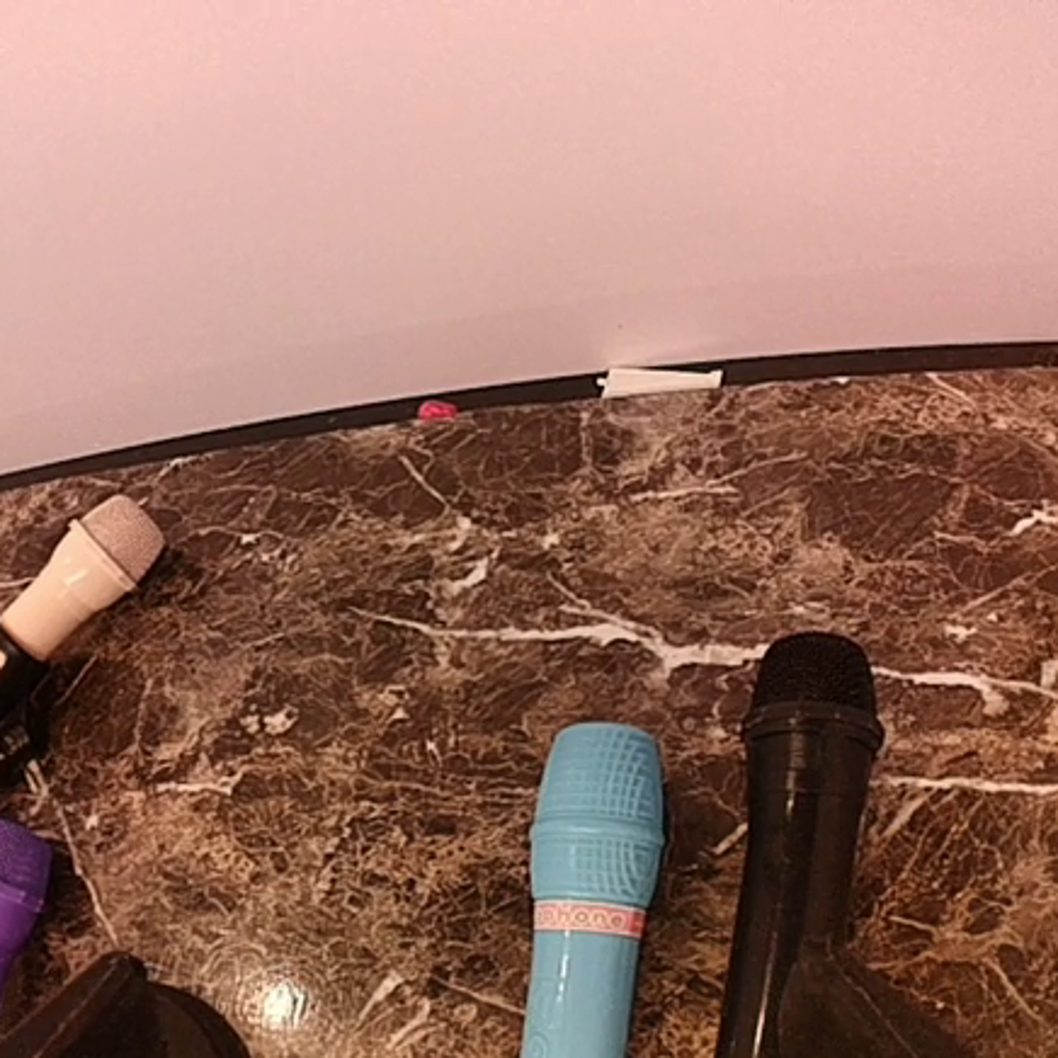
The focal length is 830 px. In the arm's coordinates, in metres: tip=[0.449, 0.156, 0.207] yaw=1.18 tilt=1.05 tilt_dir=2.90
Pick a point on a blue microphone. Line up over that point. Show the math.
Blue microphone: at (586, 947)
Spot straight below the gripper: (613, 1043)
Offset right in the image ~ -0.006 m
Offset up in the image ~ 0.031 m
Image right, in the arm's axes = (cos(yaw), sin(yaw)) = (cos(1.18), sin(1.18)) = (0.381, 0.925)
Image up, in the arm's axes = (-sin(yaw), cos(yaw)) = (-0.925, 0.381)
Move = offset right * image right + offset up * image up = -0.006 * (0.381, 0.925) + 0.031 * (-0.925, 0.381) = (-0.031, 0.006) m
Target = tip + move = (0.449, 0.156) + (-0.031, 0.006) = (0.418, 0.162) m
Length of the move = sqrt((-0.031)**2 + 0.006**2) = 0.032 m
Already lined up (within 0.02 m)? 0.032 >= 0.02, so no
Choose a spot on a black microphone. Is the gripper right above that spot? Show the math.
Black microphone: at (797, 874)
Spot straight below the gripper: (613, 1043)
Offset right in the image ~ 0.060 m
Offset up in the image ~ 0.045 m
Image right, in the arm's axes = (cos(yaw), sin(yaw)) = (cos(1.18), sin(1.18)) = (0.381, 0.925)
Image up, in the arm's axes = (-sin(yaw), cos(yaw)) = (-0.925, 0.381)
Move = offset right * image right + offset up * image up = 0.060 * (0.381, 0.925) + 0.045 * (-0.925, 0.381) = (-0.019, 0.073) m
Target = tip + move = (0.449, 0.156) + (-0.019, 0.073) = (0.430, 0.229) m
Length of the move = sqrt((-0.019)**2 + 0.073**2) = 0.075 m
Lined up (within 0.02 m)? 0.075 >= 0.02, so no
